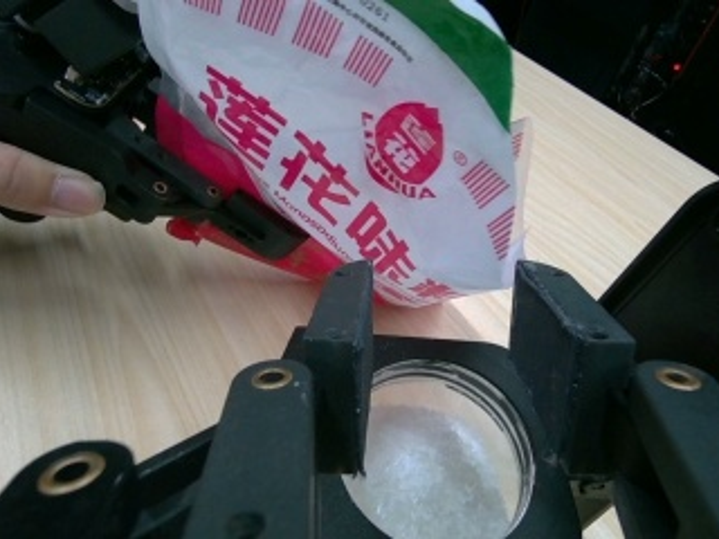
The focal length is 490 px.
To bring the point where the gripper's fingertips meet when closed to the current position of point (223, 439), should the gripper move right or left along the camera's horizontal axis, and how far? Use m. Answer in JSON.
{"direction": "left", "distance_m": 0.034}

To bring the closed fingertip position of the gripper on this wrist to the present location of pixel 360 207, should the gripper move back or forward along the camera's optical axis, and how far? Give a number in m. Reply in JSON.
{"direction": "forward", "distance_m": 0.062}

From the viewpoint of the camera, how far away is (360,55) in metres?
0.146

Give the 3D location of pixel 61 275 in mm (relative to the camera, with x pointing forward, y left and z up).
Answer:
(266, 153, -3)

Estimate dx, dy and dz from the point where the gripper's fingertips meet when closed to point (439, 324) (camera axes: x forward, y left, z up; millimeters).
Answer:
(164, -27, -25)

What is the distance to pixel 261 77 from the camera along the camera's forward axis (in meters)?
0.156

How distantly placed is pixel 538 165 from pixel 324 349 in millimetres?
395

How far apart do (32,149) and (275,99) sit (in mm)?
95

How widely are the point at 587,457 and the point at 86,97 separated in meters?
0.193

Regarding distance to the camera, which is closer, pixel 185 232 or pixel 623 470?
pixel 623 470

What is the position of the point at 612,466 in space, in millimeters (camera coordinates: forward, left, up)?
(72, -39, -30)

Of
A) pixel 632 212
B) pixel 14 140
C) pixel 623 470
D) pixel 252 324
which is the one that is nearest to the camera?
pixel 623 470

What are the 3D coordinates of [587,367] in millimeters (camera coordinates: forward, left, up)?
(70, -34, -15)

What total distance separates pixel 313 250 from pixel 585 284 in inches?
7.66

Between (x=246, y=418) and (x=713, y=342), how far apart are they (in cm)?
10.6

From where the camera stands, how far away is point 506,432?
14.8 centimetres

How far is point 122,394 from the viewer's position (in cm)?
22.4

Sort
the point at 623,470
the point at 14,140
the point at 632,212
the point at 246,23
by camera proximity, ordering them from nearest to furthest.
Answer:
the point at 623,470
the point at 246,23
the point at 14,140
the point at 632,212

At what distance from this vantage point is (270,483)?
5.2 cm

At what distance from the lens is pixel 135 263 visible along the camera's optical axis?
27.7 cm

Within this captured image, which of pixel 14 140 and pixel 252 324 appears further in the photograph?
pixel 252 324

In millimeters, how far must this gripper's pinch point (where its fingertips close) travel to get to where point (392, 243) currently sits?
69

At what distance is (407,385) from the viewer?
15.6 cm

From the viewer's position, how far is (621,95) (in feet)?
5.400

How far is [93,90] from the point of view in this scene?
0.599 feet

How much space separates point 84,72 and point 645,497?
0.199 meters

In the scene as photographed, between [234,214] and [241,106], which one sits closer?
[241,106]
